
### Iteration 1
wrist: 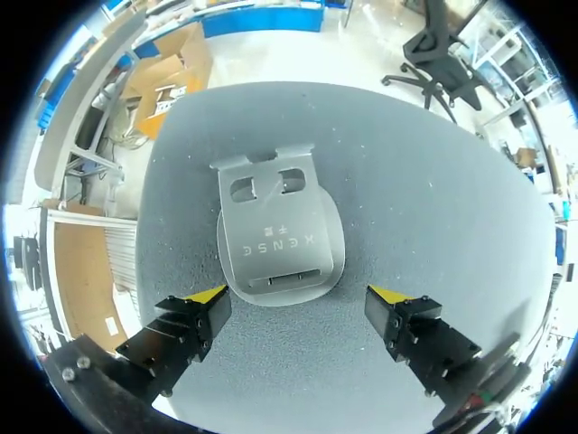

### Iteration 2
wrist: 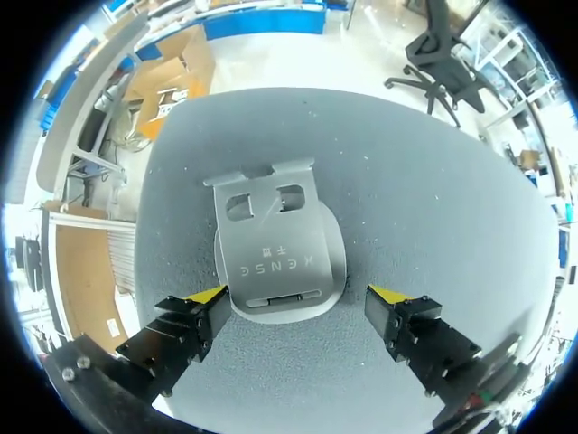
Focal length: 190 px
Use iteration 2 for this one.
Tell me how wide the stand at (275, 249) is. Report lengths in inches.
3.4 inches

